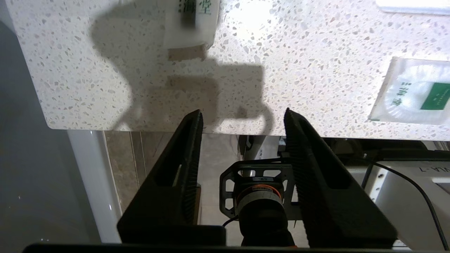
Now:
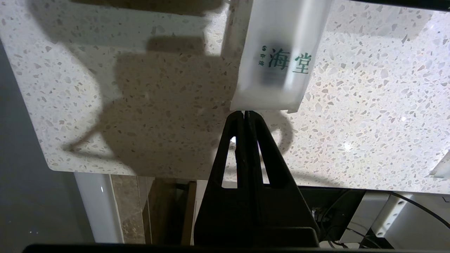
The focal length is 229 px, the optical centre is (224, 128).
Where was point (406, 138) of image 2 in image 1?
[338, 84]
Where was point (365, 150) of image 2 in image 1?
[306, 97]
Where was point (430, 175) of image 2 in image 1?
[369, 119]
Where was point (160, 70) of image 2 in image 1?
[127, 34]
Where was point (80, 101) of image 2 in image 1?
[69, 63]
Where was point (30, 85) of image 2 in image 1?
[31, 52]
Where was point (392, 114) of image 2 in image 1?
[320, 62]
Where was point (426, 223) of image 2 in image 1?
[403, 191]
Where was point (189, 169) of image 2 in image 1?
[160, 122]
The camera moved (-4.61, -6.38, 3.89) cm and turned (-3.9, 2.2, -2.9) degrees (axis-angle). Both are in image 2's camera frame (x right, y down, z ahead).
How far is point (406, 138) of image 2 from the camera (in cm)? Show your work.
In image 1: (338, 84)
Lens distortion: small
With the camera's turn undone = (338, 84) rotated by (3.9, -2.2, 2.9) degrees = (331, 74)
Parallax in x = 331 - 406 = -75 px
Pixels from centre = 331 - 224 = 107 px
Depth = (focal length * move right - pixels from centre * move ahead) / parallax = (229 * (-4.61) - 107 * 3.89) / (-75) = (-1055.69 - 416.23) / (-75) = -1471.92 / (-75) = 19.6 cm
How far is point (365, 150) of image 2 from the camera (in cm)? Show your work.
In image 1: (306, 97)
Lens distortion: small
With the camera's turn undone = (306, 97) rotated by (3.9, -2.2, 2.9) degrees = (299, 85)
Parallax in x = 299 - 365 = -66 px
Pixels from centre = 299 - 224 = 75 px
Depth = (focal length * move right - pixels from centre * move ahead) / parallax = (229 * (-4.61) - 75 * 3.89) / (-66) = (-1055.69 - 291.75) / (-66) = -1347.44 / (-66) = 20.4 cm
